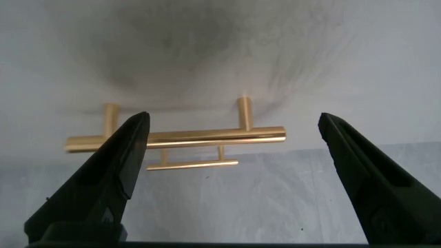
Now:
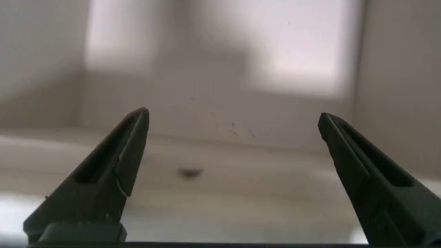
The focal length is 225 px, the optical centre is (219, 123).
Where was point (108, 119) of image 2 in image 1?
out of view
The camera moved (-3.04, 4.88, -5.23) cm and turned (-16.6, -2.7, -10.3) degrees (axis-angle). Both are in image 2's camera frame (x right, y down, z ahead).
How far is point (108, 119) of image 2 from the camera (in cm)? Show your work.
Match in image 1: out of view, so can't triangulate
Depth: about 28.5 cm
